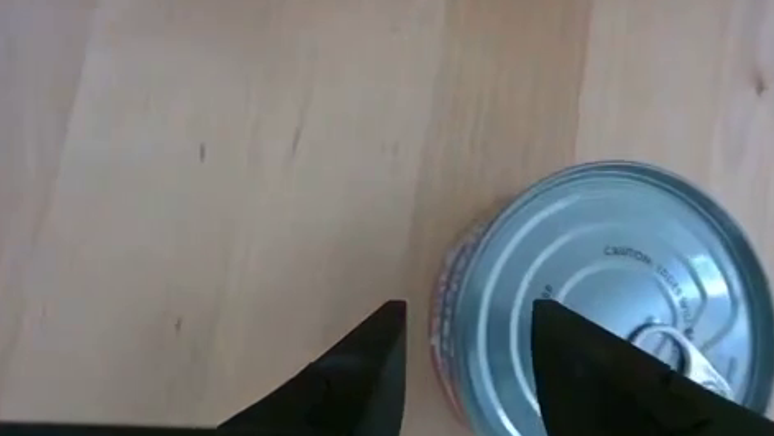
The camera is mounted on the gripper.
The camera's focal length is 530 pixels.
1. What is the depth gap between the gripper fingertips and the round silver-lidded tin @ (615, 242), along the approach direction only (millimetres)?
28 mm
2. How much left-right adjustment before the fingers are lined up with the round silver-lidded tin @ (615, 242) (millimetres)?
right by 42 mm
